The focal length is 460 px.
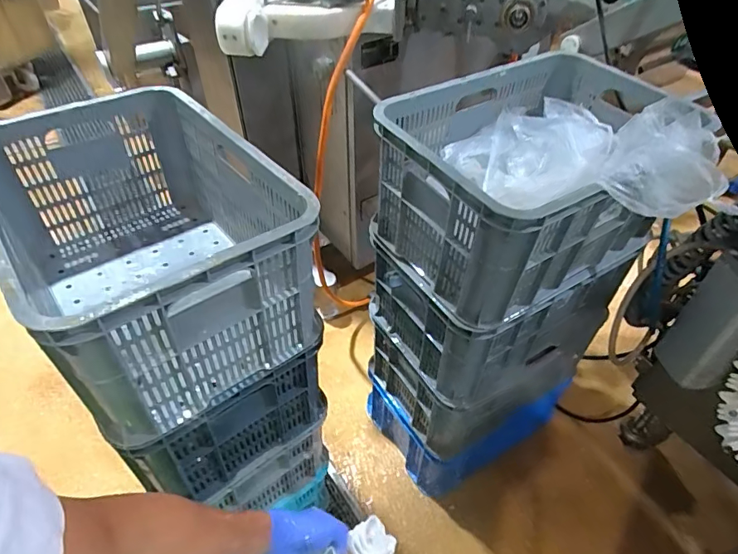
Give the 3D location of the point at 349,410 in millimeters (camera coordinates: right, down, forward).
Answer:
(-63, 434, 1513)

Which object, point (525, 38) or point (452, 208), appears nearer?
point (452, 208)

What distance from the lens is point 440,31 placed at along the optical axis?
4.202 ft

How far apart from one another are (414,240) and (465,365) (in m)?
0.254

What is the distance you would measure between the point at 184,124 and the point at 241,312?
1.405 feet

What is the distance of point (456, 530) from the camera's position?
127.8 cm

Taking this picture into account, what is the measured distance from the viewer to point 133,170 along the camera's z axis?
0.948m

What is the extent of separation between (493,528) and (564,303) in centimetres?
70.5

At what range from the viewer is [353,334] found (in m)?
1.759

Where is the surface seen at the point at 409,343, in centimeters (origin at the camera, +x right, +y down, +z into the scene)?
(9.2, 15.2, 105.9)

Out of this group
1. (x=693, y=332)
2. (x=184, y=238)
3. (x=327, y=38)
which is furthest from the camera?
(x=327, y=38)

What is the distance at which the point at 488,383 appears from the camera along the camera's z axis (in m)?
0.998

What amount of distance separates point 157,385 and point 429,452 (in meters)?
0.785

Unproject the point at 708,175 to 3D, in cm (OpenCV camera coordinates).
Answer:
(46.3, -13.8, 63.3)

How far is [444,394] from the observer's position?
0.987 meters

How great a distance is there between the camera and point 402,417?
1.269 metres

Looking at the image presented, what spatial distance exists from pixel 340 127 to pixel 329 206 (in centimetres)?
35.8

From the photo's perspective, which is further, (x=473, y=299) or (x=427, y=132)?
(x=427, y=132)

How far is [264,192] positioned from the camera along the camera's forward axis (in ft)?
2.363

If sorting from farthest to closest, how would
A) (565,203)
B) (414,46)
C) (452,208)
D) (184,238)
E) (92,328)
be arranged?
(414,46) → (184,238) → (452,208) → (565,203) → (92,328)

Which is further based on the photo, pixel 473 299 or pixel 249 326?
pixel 473 299

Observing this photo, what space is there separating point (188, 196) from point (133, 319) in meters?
0.575

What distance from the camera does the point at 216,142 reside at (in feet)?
2.614
